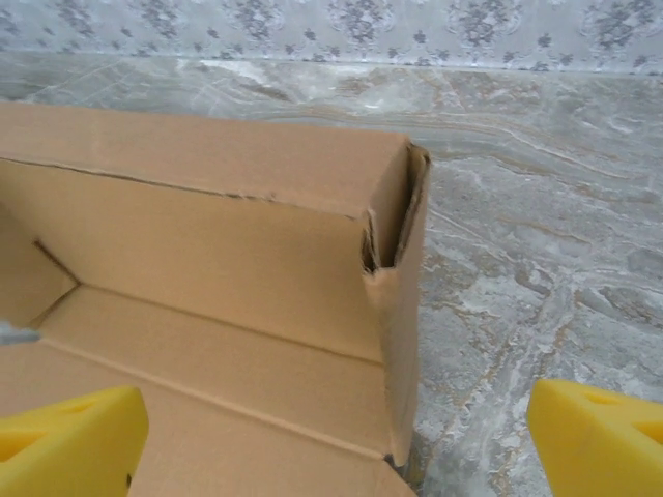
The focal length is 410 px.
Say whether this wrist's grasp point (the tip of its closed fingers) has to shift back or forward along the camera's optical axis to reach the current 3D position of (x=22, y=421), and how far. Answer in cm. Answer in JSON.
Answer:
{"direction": "back", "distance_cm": 1.9}

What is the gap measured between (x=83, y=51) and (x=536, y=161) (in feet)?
1.85

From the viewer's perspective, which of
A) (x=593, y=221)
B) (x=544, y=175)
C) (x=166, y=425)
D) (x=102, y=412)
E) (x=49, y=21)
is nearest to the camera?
(x=102, y=412)

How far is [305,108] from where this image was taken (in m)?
0.40

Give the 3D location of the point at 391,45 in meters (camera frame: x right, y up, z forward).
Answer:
(0.060, 0.212, 0.417)

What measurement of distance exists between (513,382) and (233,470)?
0.18 metres

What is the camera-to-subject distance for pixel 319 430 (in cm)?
23.6

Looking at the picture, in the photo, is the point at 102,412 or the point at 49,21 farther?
the point at 49,21

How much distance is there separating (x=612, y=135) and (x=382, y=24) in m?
0.23

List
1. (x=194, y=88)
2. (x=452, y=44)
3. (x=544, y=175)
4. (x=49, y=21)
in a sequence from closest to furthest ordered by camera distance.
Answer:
(x=544, y=175)
(x=452, y=44)
(x=194, y=88)
(x=49, y=21)

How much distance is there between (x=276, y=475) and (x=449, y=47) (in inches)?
15.96

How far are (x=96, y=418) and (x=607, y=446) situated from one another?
0.306 ft

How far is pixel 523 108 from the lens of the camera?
14.26 inches

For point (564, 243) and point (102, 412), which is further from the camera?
point (564, 243)

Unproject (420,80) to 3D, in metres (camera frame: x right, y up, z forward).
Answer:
(0.086, 0.166, 0.397)

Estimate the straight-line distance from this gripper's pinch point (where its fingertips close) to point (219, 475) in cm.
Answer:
17.9

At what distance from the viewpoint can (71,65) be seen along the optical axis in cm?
49.0

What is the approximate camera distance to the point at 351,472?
22.3 centimetres

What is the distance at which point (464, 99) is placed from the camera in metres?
0.38

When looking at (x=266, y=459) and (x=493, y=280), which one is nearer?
(x=266, y=459)

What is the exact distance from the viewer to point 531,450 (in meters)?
0.24

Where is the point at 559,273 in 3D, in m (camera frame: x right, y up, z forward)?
(0.162, -0.018, 0.286)

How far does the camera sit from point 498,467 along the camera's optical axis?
0.24 m

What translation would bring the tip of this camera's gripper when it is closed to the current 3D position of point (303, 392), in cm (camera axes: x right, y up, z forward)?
(-1.9, -5.3, 15.5)

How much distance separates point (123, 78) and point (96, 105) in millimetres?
45

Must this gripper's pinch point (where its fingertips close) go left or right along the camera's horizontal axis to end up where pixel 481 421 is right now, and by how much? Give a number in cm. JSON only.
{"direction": "right", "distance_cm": 9.1}

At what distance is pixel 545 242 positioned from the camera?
299mm
